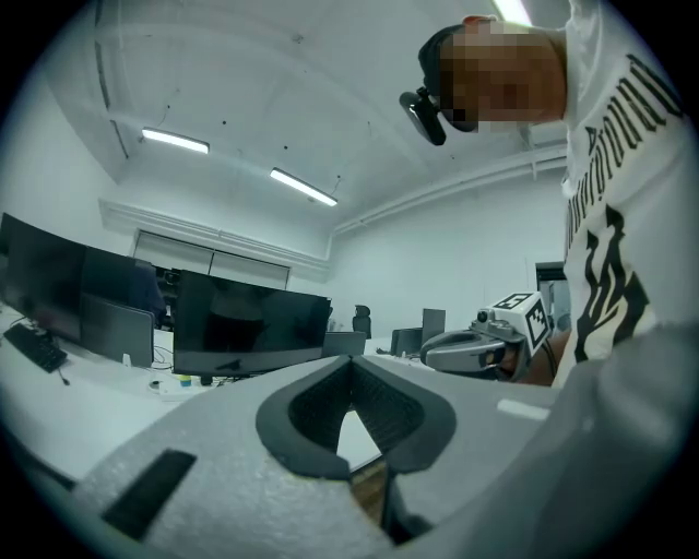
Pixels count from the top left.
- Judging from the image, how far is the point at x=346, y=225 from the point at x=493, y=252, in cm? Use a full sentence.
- The distance separating the point at x=346, y=225 and the point at x=493, y=252 is roughly 277.2 cm.
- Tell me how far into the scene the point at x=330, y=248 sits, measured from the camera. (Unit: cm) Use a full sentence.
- Measured from the camera, the point at x=330, y=248 is 388.5 cm away.
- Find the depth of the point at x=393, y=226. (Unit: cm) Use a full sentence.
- The distance between the lens and the point at x=393, y=226 is 300.4 cm.
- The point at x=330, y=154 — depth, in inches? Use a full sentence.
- In camera coordinates, the point at x=330, y=154 has a depth of 92.2 in.
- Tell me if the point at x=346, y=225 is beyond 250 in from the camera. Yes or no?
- no
